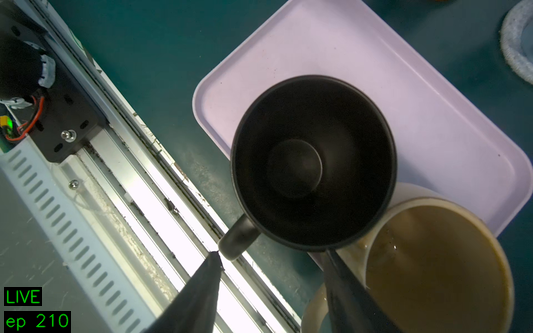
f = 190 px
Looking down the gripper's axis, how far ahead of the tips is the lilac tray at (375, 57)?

17.8 centimetres

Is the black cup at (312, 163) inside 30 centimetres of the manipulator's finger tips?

yes

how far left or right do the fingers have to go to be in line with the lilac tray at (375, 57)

12.8 centimetres to the right

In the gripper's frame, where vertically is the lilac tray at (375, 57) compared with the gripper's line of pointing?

8.4 centimetres up

